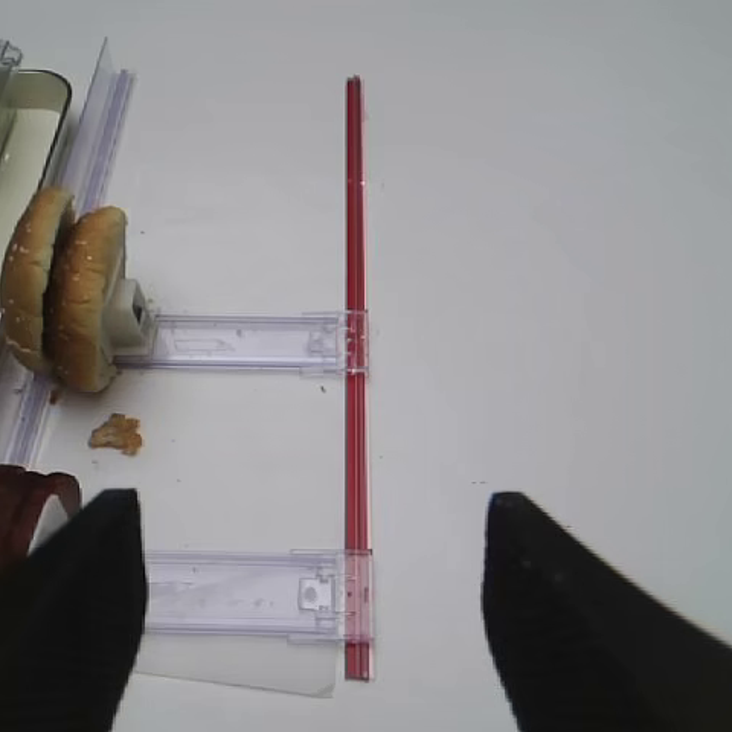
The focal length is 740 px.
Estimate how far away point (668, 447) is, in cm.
36.5
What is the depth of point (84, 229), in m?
0.343
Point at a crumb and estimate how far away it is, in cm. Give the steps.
Position in the image: (119, 433)
Edges: (94, 428), (140, 437)
Size in pixels = √((140 − 94)² + (437 − 428)²) = 47 px
True size ≈ 2.4 cm
Depth = focal length × true size ÷ size in pixels = 740 × 2.4 ÷ 47 = 37.8 cm
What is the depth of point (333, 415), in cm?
37.6
